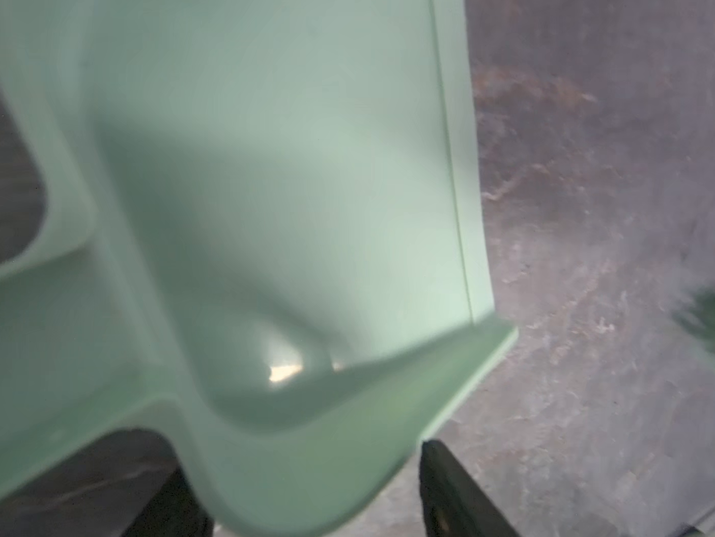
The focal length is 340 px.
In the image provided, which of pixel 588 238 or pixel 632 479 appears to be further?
pixel 632 479

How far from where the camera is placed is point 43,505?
0.237 ft

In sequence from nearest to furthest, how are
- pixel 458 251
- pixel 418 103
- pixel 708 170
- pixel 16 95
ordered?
pixel 16 95 < pixel 418 103 < pixel 458 251 < pixel 708 170

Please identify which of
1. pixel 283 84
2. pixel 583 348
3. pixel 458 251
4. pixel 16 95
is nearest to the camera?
pixel 16 95

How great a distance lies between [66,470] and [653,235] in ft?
0.993

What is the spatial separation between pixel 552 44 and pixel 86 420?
0.664 ft

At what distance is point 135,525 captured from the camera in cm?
6.3

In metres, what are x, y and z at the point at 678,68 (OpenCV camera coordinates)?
(0.178, -0.106, 0.220)

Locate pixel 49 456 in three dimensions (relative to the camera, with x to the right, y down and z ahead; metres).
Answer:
(-0.071, 0.041, 0.070)

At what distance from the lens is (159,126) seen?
73 mm

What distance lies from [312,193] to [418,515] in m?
0.080

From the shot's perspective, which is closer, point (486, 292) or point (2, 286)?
point (2, 286)

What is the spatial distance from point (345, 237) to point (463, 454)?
0.377 feet

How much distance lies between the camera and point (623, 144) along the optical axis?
19.9cm

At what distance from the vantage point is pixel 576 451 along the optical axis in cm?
22.4

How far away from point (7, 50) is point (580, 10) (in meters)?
0.200

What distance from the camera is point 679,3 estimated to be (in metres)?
0.209

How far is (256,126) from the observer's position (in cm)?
8.5

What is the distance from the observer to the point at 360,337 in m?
0.116

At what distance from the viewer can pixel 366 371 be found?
12.1 centimetres

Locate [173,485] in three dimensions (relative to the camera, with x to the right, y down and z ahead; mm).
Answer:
(-42, 46, 73)

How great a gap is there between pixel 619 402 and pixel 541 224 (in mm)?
155

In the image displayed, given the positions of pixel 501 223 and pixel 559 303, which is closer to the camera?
pixel 501 223
